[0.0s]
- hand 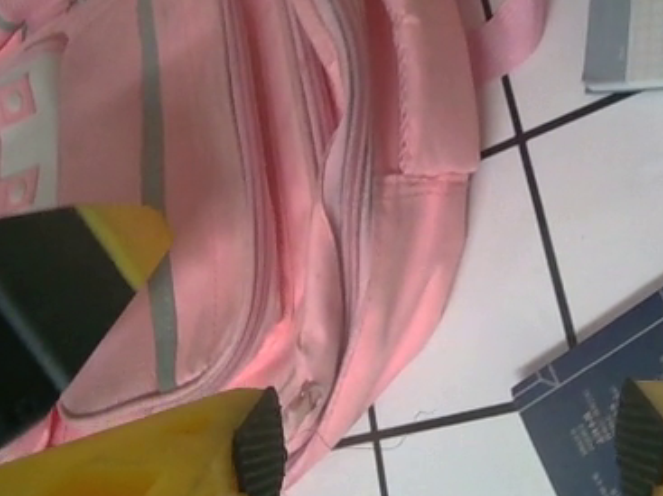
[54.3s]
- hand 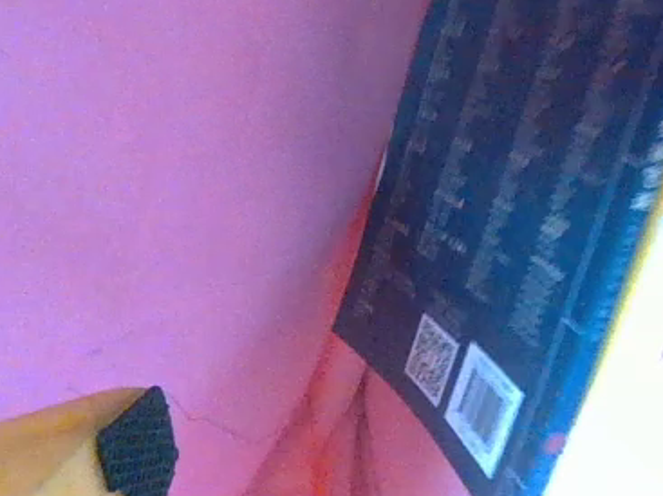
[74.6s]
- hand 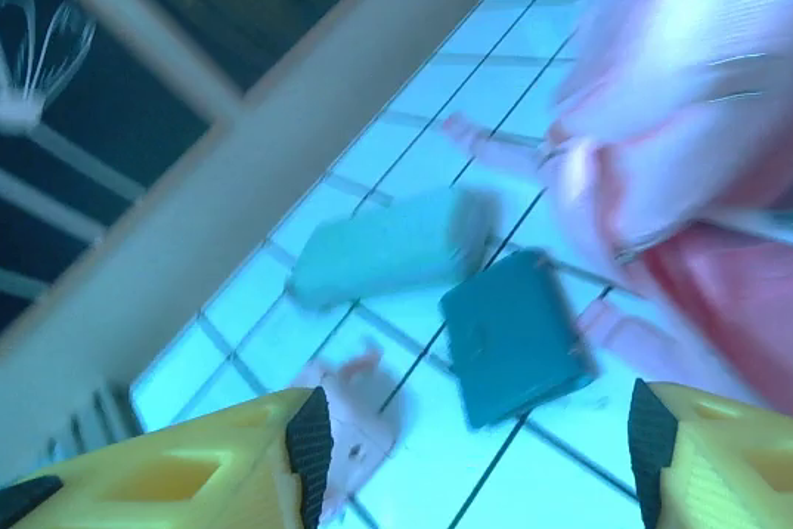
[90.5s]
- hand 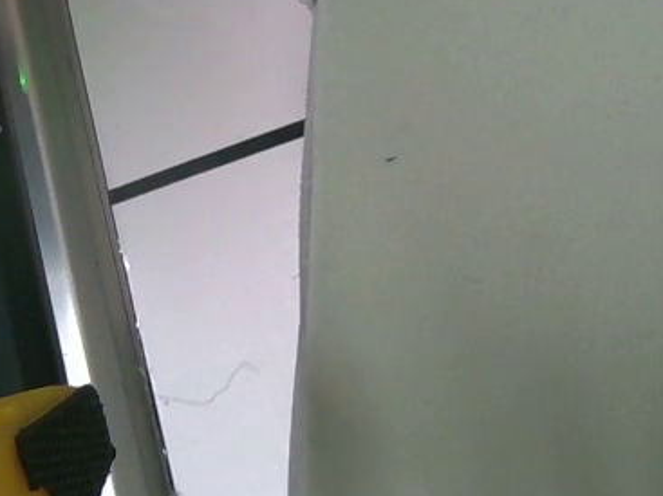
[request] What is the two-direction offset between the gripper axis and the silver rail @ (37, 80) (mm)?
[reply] left 106, up 8
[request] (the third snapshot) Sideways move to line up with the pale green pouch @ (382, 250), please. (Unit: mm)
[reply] left 68
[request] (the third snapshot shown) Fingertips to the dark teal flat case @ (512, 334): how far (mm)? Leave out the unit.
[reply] 278
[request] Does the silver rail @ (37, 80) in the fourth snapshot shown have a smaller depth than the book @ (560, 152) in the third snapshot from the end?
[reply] Yes.
